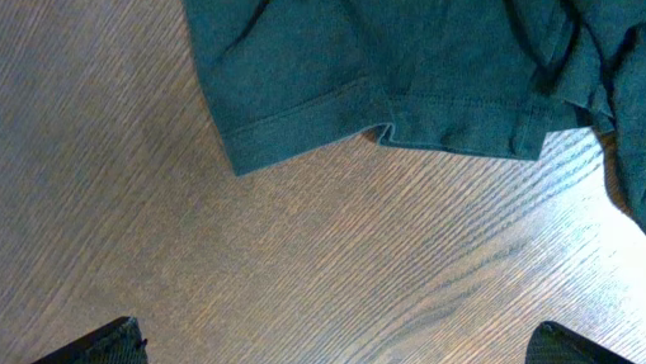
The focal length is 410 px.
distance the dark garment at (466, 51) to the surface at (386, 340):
162 millimeters.
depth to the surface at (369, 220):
222 millimeters.
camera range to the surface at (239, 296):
243 millimeters.
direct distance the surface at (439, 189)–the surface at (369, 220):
40 millimeters.
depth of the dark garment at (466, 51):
195 millimeters.
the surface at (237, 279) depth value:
241 millimeters.
